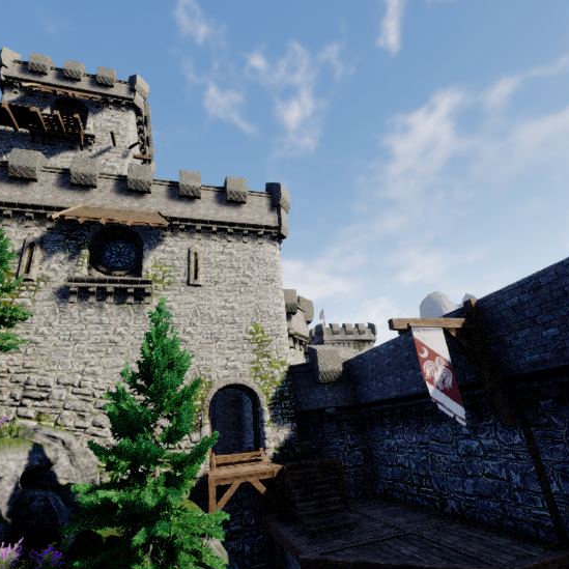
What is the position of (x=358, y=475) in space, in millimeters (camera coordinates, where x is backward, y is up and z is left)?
(-17044, -10079, -3867)

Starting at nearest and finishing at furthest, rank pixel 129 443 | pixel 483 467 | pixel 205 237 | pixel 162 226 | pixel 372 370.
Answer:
pixel 129 443
pixel 483 467
pixel 372 370
pixel 162 226
pixel 205 237

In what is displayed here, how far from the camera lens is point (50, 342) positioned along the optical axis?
53.4 ft

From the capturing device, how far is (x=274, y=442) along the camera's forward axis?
17296 mm

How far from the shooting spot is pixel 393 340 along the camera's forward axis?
1524 cm

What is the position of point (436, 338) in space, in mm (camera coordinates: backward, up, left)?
(-9798, -1624, -4520)

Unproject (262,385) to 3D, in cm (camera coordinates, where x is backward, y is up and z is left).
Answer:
(-1837, -568, 123)

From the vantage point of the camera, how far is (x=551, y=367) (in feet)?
28.5

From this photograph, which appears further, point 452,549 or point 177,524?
point 452,549

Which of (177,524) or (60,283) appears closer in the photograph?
(177,524)

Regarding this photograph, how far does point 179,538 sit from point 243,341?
1181cm

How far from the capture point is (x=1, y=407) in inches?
557

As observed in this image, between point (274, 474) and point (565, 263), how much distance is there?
42.7ft

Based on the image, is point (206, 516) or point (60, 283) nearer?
point (206, 516)

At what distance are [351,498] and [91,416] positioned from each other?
13.3 meters

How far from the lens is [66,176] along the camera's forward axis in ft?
65.0

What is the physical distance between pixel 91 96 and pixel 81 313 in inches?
888

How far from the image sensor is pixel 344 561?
29.4ft

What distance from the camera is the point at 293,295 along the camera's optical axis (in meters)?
25.4

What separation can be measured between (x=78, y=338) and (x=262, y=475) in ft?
37.2

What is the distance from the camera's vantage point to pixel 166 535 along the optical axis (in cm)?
756

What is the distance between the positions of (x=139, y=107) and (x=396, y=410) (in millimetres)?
32726

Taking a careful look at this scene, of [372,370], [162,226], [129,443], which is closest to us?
[129,443]
